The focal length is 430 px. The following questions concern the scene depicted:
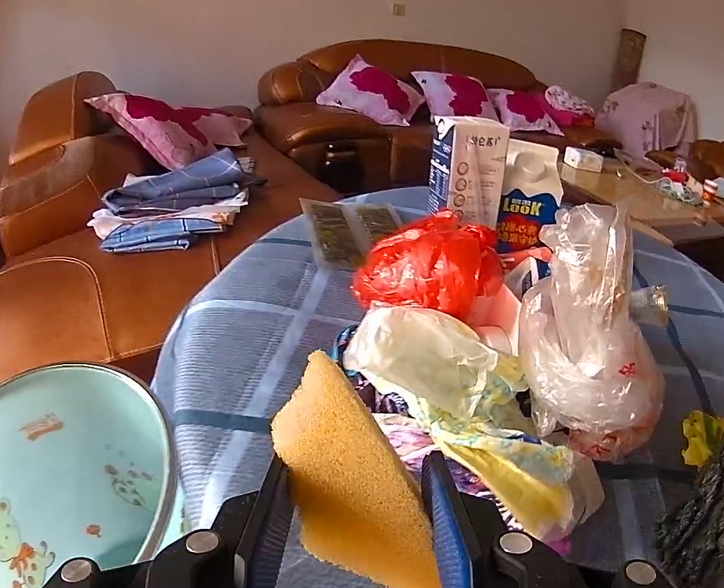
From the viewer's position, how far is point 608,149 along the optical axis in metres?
2.463

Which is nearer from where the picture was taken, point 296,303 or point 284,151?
point 296,303

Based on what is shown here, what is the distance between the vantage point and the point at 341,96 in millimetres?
2064

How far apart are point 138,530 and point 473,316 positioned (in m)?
0.385

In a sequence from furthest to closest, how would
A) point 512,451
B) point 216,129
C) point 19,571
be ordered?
1. point 216,129
2. point 19,571
3. point 512,451

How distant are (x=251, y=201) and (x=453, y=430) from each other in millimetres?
960

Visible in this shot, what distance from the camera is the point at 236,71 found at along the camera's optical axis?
2.283 metres

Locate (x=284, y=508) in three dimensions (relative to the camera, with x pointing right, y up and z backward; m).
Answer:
(-0.018, -0.050, -0.091)

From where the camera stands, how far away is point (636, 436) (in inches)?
5.61

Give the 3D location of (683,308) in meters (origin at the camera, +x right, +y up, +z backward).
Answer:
(0.323, -0.001, -0.345)

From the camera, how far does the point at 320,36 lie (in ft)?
7.754

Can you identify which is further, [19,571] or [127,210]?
[127,210]

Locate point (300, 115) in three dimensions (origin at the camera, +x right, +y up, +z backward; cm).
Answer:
(-28.6, 85.3, -190.4)

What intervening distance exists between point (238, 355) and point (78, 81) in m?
1.616

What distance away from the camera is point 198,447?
197 millimetres

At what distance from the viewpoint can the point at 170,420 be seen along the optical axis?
223mm

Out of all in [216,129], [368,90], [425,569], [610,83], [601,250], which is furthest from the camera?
[610,83]

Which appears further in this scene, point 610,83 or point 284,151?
point 610,83

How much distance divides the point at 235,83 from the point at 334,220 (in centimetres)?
238.4

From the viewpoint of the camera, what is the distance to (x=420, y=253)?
20.7 cm

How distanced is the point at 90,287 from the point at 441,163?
30.36 inches

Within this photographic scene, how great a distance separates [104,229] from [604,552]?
103.2cm

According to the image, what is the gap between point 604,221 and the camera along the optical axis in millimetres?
115
